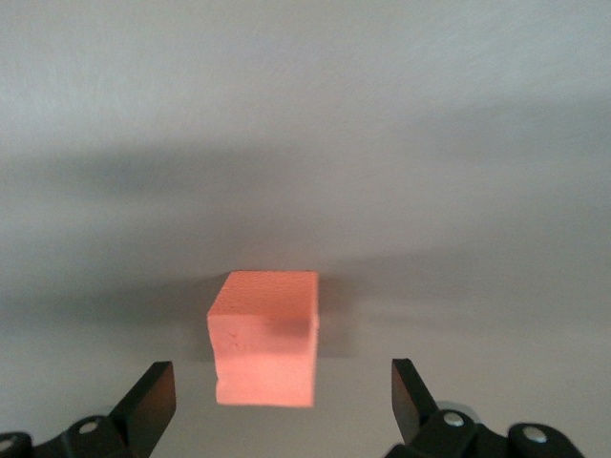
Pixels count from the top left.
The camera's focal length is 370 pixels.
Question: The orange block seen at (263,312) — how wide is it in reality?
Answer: 5.8 cm

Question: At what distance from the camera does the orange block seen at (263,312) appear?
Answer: 20.1 cm

